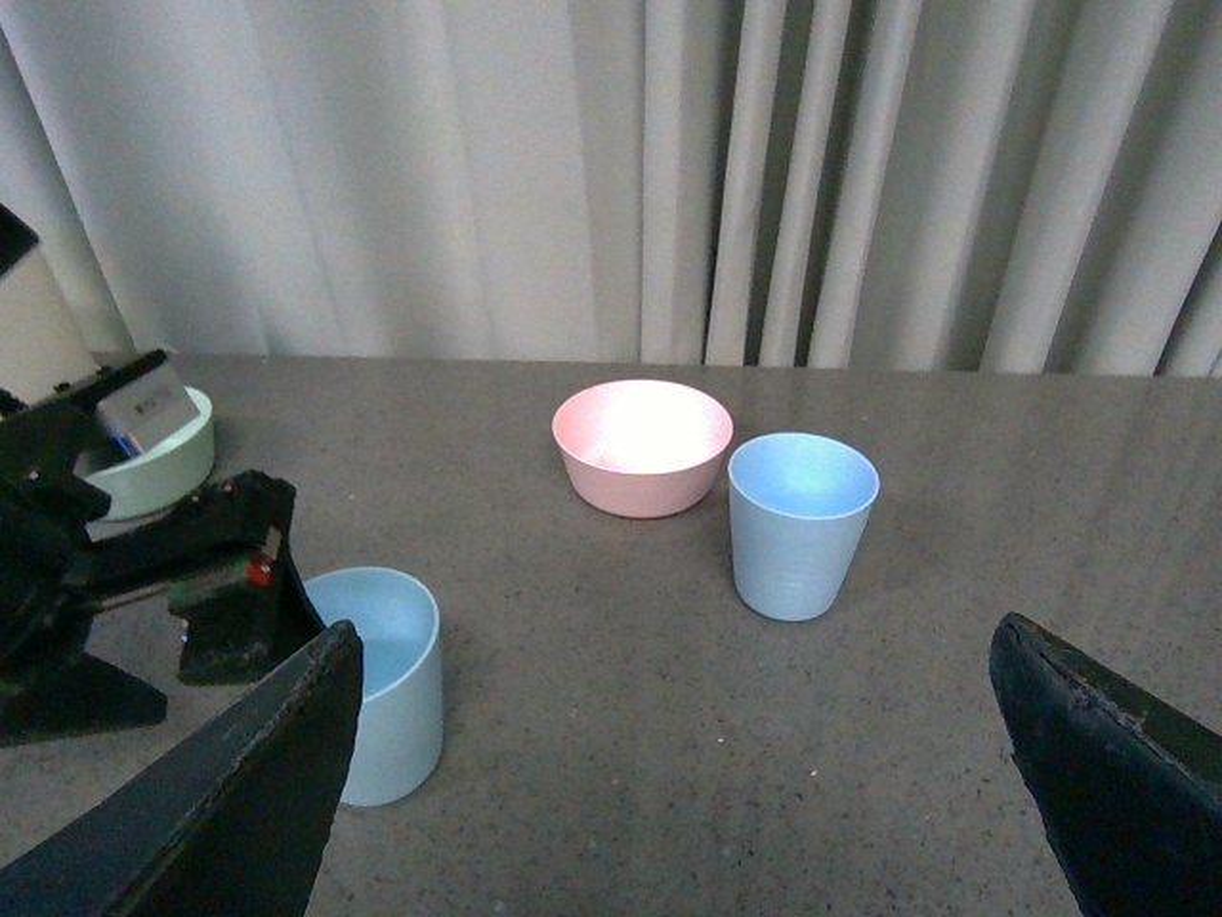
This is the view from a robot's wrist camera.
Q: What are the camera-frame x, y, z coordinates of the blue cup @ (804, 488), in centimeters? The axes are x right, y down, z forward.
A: [11.1, 1.2, 43.5]
